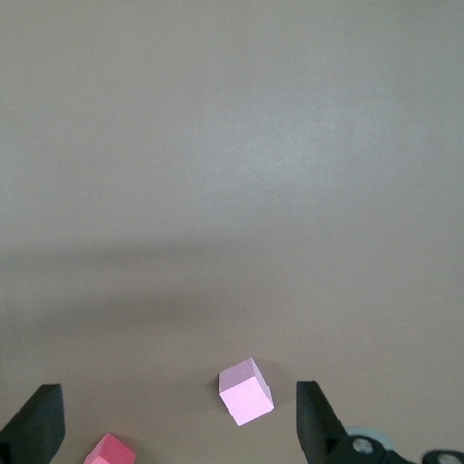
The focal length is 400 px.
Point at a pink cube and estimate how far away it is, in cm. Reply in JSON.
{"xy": [244, 392], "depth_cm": 57.8}
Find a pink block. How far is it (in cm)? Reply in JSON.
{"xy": [109, 462], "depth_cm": 60.5}
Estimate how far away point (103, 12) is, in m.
0.571
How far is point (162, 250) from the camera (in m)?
0.615
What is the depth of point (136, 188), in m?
0.604
